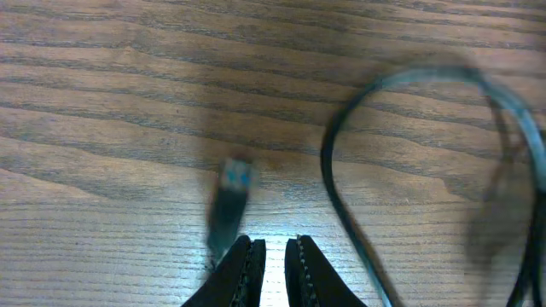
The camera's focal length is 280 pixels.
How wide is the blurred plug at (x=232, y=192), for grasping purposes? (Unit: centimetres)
Maybe 1.6 centimetres.
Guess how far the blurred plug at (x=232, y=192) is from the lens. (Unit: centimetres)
Roughly 13.2 centimetres from the viewpoint.
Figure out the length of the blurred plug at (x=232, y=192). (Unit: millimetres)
That's around 55 millimetres.
